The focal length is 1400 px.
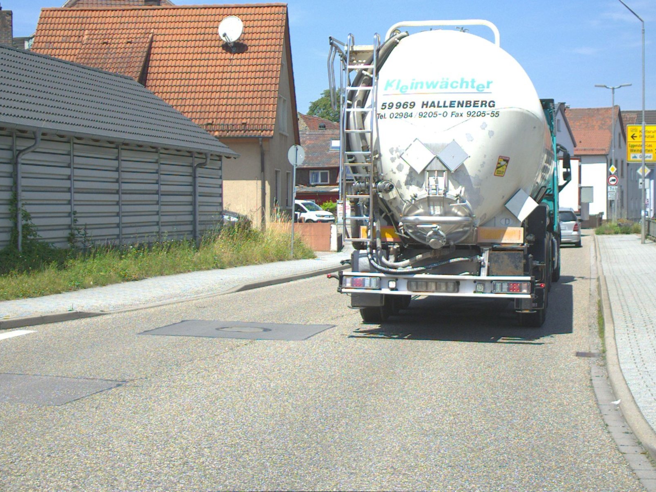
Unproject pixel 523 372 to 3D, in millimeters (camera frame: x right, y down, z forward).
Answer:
(1970, 1273, 14208)

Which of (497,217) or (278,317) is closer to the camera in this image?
(497,217)

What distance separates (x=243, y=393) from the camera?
1212 centimetres

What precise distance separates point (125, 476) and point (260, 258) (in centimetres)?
2821

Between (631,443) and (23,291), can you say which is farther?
(23,291)

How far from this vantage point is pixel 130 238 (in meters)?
31.2

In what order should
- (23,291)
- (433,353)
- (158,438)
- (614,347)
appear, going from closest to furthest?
(158,438)
(433,353)
(614,347)
(23,291)

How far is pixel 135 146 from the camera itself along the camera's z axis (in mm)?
31479

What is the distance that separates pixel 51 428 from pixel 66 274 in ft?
50.3

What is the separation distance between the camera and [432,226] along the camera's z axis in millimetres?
16116

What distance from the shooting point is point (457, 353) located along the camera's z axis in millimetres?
15960

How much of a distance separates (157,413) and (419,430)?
2076 millimetres

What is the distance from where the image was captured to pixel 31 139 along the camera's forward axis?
2600cm

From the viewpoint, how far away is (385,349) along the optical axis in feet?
53.6

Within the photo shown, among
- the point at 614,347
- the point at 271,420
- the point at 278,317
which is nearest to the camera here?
the point at 271,420

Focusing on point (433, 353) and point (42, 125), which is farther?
point (42, 125)

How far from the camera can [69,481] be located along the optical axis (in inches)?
318

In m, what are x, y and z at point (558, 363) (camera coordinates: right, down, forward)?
(2.49, 1.26, 15.19)

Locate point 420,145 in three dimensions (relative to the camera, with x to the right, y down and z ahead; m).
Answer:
(1.08, -1.16, 16.43)

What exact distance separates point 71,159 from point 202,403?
680 inches

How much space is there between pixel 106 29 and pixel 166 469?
150 ft

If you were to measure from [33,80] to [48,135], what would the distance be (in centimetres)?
389

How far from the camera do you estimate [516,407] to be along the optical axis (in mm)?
11691
